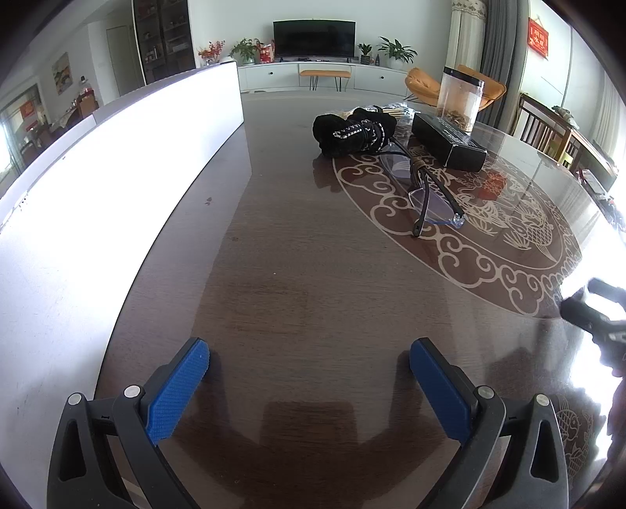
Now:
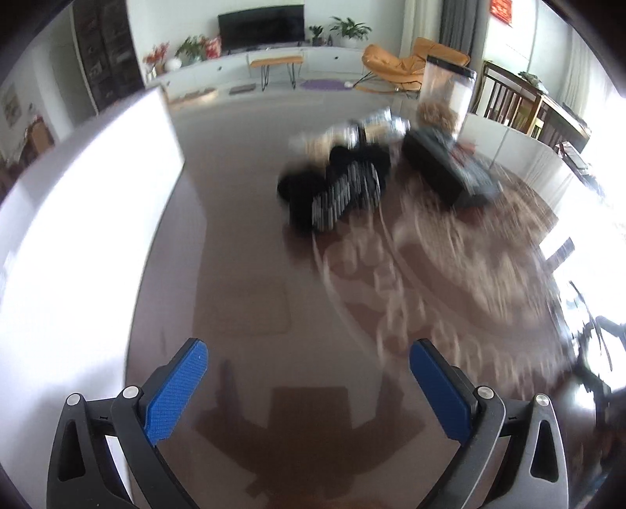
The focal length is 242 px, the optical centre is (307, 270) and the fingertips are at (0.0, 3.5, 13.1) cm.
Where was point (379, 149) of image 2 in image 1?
[390, 117]
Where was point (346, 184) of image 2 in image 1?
[359, 129]
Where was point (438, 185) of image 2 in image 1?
[434, 149]
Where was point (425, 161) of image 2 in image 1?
[426, 133]
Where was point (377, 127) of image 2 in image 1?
[393, 110]
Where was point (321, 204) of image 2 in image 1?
[339, 135]
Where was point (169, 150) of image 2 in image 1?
[231, 110]
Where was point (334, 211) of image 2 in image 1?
[349, 143]
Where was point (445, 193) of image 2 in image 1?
[439, 152]
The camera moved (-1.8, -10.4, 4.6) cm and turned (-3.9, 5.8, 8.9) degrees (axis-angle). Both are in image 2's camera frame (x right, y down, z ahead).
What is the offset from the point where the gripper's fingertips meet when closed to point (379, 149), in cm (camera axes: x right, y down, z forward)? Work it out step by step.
In image 1: (390, 117)
Lens distortion: too large to triangulate
Depth: about 17.6 cm
Right of the camera: about 6.0 cm
Down from the camera: about -10.1 cm
From the fingertips = (right, down, depth) - fingertips = (6.0, -10.1, 17.6) - (0.0, 3.5, 13.1) = (6.0, -13.6, 4.5) cm
If I closed now, would that point be between the fingertips? no
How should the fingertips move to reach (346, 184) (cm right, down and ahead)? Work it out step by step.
In image 1: (359, 129)
Lens distortion: too large to triangulate
Depth: about 15.5 cm
Right of the camera: about 2.7 cm
Down from the camera: about -5.8 cm
From the fingertips = (right, down, depth) - fingertips = (2.7, -5.8, 15.5) - (0.0, 3.5, 13.1) = (2.7, -9.3, 2.4) cm
If I closed now, would that point be between the fingertips? no
